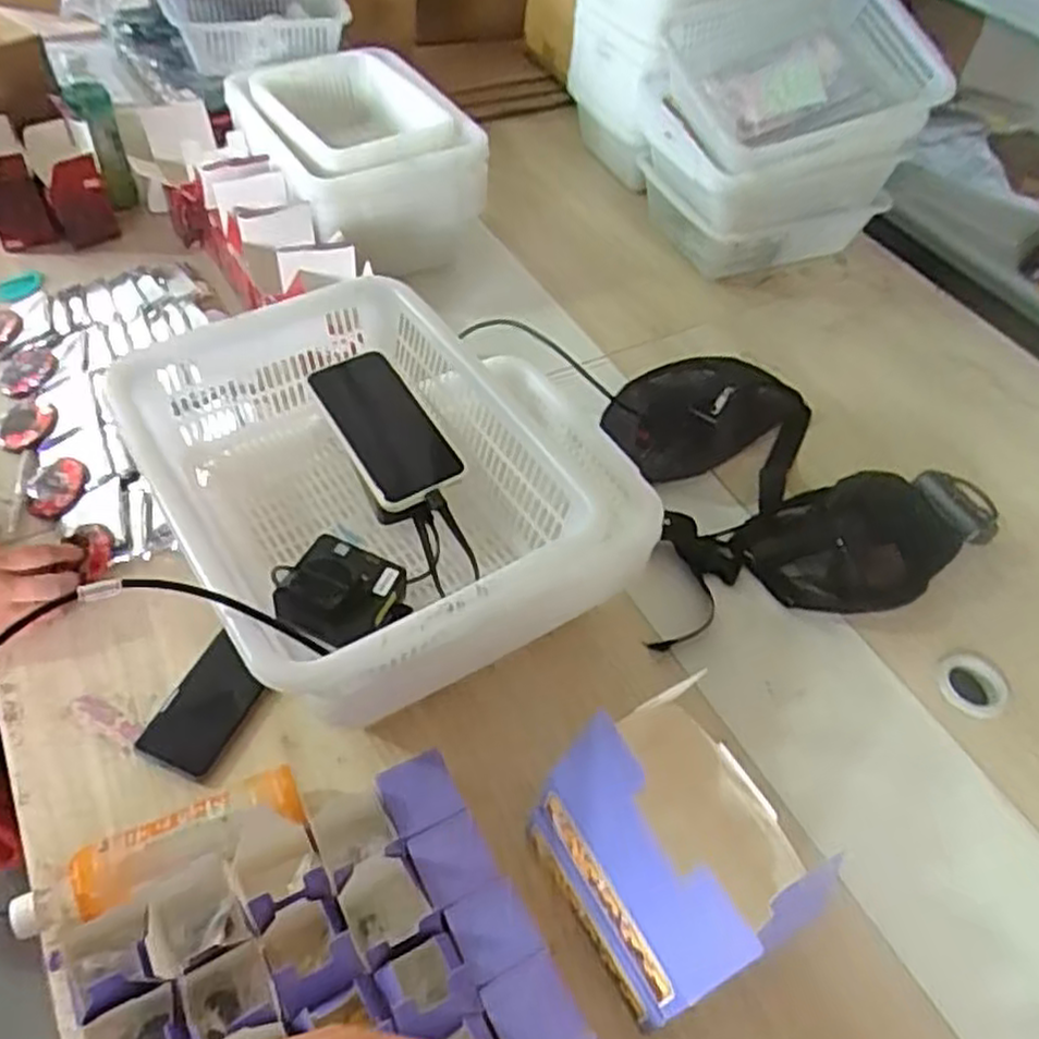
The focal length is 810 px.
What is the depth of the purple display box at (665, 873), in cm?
61.5
